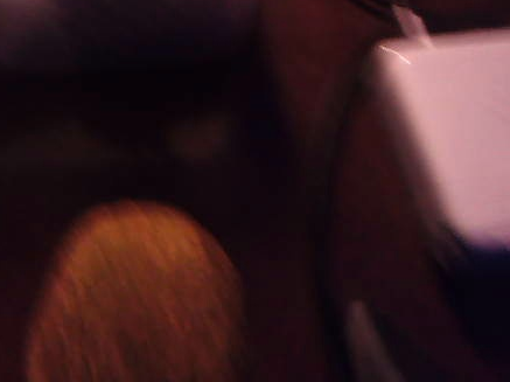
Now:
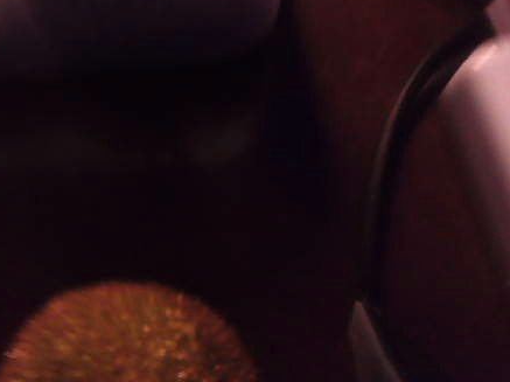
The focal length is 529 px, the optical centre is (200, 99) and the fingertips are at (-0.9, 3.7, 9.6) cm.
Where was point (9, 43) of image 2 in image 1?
[35, 44]
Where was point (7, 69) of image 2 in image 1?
[29, 67]
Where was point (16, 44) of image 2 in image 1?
[40, 45]
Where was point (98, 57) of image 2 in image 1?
[105, 58]
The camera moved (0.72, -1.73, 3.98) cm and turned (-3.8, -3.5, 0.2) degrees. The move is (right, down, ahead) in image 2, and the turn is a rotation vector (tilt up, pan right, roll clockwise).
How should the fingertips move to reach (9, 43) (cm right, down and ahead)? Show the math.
Same point in image 1: (35, 44)
Lens distortion: small
With the camera's turn undone = (35, 44) rotated by (3.8, 3.5, -0.2) degrees = (68, 10)
Parallax in x = 68 - 9 = 59 px
Pixels from centre = 68 - 200 = -132 px
Depth = (focal length × move right - pixels from centre × move ahead) / parallax = (529 × 0.72 - (-132) × 3.98) / 59 = (380.88 - (-525.36)) / 59 = 906.24 / 59 = 15.4 cm
Right of the camera = (x - centre x) × depth / focal length = (9 - 200) × 15.4 / 529 = -5.6 cm
Down from the camera = (y - centre y) × depth / focal length = (43 - 99) × 15.4 / 529 = -1.6 cm
From the fingertips = (right, down, depth) - fingertips = (-5.6, -1.6, 15.4) - (-0.9, 3.7, 9.6) = (-4.7, -5.3, 5.8) cm
Between the fingers? no
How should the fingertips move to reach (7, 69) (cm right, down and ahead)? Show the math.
Same point in image 1: (29, 67)
Lens distortion: small
With the camera's turn undone = (29, 67) rotated by (3.8, 3.5, -0.2) degrees = (63, 33)
Parallax in x = 63 - 7 = 56 px
Pixels from centre = 63 - 200 = -137 px
Depth = (focal length × move right - pixels from centre × move ahead) / parallax = (529 × 0.72 - (-137) × 3.98) / 56 = (380.88 - (-545.26)) / 56 = 926.14 / 56 = 16.5 cm
Right of the camera = (x - centre x) × depth / focal length = (7 - 200) × 16.5 / 529 = -6.0 cm
Down from the camera = (y - centre y) × depth / focal length = (69 - 99) × 16.5 / 529 = -0.9 cm
From the fingertips = (right, down, depth) - fingertips = (-6.0, -0.9, 16.5) - (-0.9, 3.7, 9.6) = (-5.1, -4.6, 6.9) cm
Between the fingers? no
